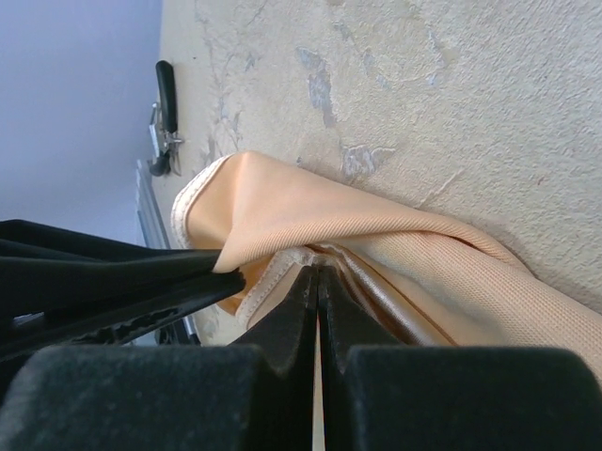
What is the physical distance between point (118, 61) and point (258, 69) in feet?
0.987

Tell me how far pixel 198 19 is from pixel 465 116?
24.4cm

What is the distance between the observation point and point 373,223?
113mm

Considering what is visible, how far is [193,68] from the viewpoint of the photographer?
30.4 cm

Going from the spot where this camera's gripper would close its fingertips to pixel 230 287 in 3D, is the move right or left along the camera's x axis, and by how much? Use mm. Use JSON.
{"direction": "left", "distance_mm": 28}

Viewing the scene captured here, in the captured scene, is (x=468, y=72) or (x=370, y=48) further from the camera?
(x=370, y=48)

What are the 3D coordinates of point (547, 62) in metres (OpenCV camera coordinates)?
(0.051, -0.034, 0.081)

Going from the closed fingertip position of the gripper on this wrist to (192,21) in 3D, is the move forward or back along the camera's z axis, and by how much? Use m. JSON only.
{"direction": "forward", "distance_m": 0.148}

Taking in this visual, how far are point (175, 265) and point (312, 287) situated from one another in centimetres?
4.0

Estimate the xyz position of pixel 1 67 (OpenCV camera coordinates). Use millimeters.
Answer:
(-284, -151, 402)

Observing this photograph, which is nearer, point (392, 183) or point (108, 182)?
point (392, 183)

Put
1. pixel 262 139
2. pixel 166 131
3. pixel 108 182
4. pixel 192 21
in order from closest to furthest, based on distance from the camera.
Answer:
1. pixel 262 139
2. pixel 192 21
3. pixel 166 131
4. pixel 108 182

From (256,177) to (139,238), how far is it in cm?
48.1

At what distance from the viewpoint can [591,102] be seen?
75 mm

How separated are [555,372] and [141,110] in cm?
51.8

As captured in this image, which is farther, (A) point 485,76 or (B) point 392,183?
(B) point 392,183

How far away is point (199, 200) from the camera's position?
166mm

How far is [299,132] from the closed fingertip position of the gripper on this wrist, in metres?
0.063

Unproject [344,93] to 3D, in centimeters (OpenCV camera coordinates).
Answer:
(1.6, -4.7, 14.4)

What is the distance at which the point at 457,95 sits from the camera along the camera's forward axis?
10.2cm

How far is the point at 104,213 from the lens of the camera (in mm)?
564

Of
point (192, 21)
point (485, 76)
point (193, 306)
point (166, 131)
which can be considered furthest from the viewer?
point (166, 131)

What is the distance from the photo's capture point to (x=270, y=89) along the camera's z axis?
19.5cm

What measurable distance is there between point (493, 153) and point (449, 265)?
2.9 centimetres

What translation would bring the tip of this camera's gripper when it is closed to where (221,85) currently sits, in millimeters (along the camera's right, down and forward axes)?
(-55, -104, 106)

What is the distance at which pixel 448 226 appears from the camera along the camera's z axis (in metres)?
0.101

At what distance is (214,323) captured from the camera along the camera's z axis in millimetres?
315
